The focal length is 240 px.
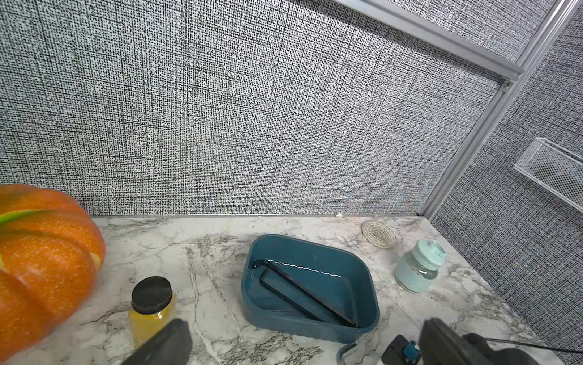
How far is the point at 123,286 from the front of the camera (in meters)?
0.398

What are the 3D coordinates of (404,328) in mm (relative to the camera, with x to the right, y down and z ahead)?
(225, 270, 461)

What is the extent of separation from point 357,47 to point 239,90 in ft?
0.854

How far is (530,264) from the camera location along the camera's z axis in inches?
23.42

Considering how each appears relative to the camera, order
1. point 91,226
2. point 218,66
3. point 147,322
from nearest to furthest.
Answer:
1. point 147,322
2. point 91,226
3. point 218,66

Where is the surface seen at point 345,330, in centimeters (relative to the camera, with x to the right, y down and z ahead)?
(8.5, 21.7, 36.9)

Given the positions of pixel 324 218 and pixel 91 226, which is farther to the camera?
pixel 324 218

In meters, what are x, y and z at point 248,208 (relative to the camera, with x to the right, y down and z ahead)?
(-0.108, 0.064, 0.630)

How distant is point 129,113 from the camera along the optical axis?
17.89 inches

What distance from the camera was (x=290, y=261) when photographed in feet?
1.646

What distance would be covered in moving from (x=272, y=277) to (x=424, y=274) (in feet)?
1.091

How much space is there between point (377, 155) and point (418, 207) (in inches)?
12.78

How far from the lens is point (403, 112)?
0.638 m

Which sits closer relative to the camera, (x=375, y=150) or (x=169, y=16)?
(x=169, y=16)

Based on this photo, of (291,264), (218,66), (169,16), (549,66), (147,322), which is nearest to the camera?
(147,322)

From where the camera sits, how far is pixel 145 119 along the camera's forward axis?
46.7 centimetres

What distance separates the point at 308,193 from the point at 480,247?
54.6 centimetres

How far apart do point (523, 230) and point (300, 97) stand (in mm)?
668

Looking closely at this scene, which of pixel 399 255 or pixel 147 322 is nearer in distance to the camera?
pixel 147 322

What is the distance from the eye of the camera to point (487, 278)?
0.678 meters

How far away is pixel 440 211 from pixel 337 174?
44.6 centimetres

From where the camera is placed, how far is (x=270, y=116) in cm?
53.4

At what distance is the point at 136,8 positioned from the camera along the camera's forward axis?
0.388 m
